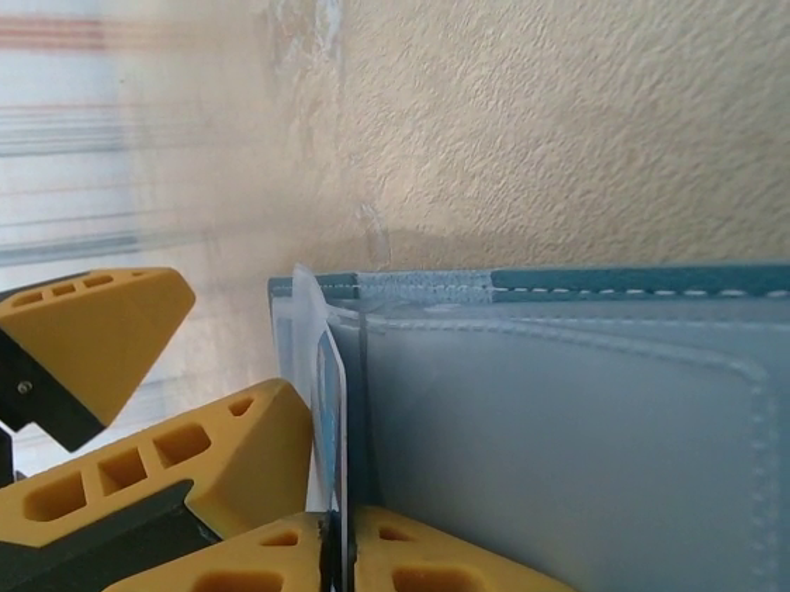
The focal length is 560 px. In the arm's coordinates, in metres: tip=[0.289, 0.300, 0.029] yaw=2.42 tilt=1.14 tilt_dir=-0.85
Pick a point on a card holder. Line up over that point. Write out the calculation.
Card holder: at (565, 422)
Spot straight below the gripper: (406, 513)
Error right in the image ~ 0.028 m
Error up in the image ~ 0.033 m
Image right, in the arm's axes = (cos(yaw), sin(yaw)) = (cos(2.42), sin(2.42)) = (-0.751, 0.661)
Image up, in the arm's axes = (-sin(yaw), cos(yaw)) = (-0.661, -0.751)
Move = error right * image right + error up * image up = 0.028 * (-0.751, 0.661) + 0.033 * (-0.661, -0.751) = (-0.043, -0.006) m
Goal = tip + move = (0.289, 0.300) + (-0.043, -0.006) = (0.246, 0.294) m
Distance to move = sqrt((-0.043)**2 + (-0.006)**2) = 0.043 m
Lined up before moving (within 0.02 m)? 0.043 >= 0.02, so no
